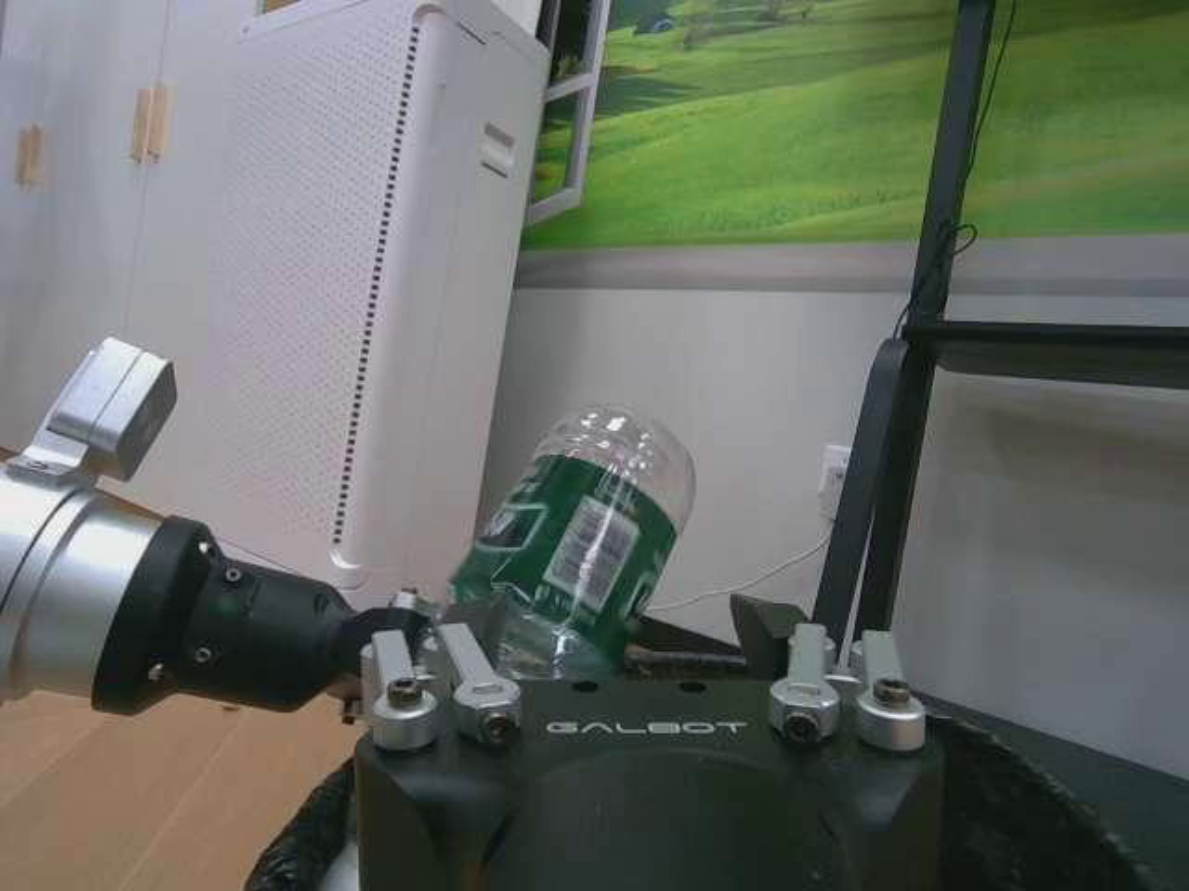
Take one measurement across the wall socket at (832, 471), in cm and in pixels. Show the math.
Physical span ≈ 11.8 cm
Opposite edges: (824, 516), (838, 447)
Span in pixels = √((838 - 824)² + (516 - 447)²) = 70 px
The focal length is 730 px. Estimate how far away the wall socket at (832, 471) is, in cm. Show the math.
Distance from the camera = focal length · physical span / span in pixels = 730 · 11.8 / 70 = 123.1 cm
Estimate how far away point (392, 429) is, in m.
1.14
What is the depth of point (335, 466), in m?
1.13
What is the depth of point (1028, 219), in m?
1.07
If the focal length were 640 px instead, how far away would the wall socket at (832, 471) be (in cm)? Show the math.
Distance from the camera = focal length · physical span / span in pixels = 640 · 11.8 / 70 = 107.9 cm
